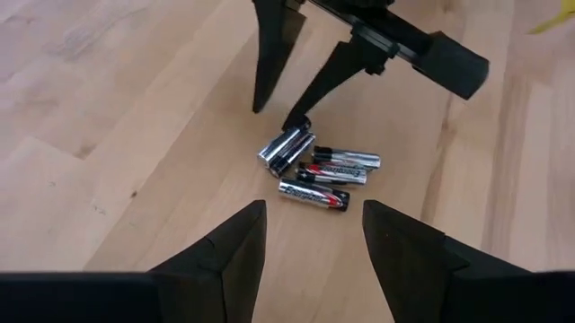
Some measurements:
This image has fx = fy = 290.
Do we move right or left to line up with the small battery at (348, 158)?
Right
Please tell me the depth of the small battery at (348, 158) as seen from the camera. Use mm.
217mm
